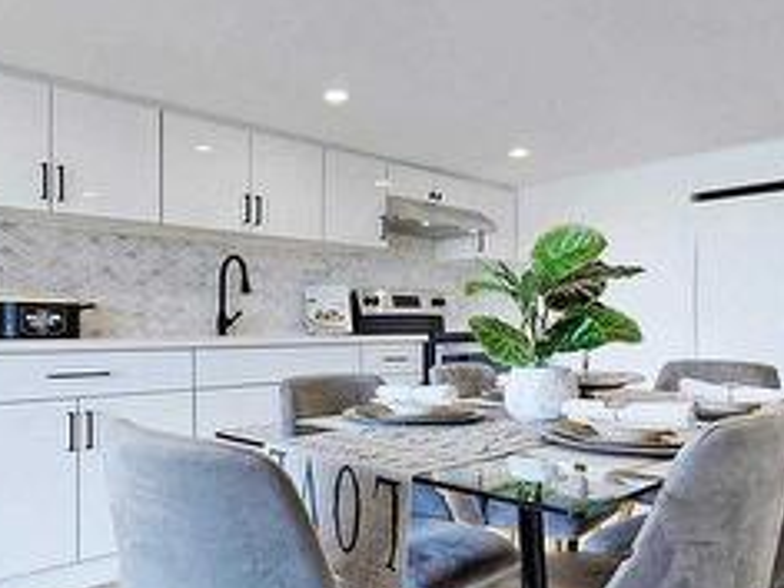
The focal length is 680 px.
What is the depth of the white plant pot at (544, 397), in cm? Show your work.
Endpoints: (501, 392), (578, 392)
Real span ~ 18.4 cm
Span in pixels = 578 - 501 = 77 px
Distance = focal length * real span / span in pixels = 680 * 18.4 / 77 = 162.5 cm
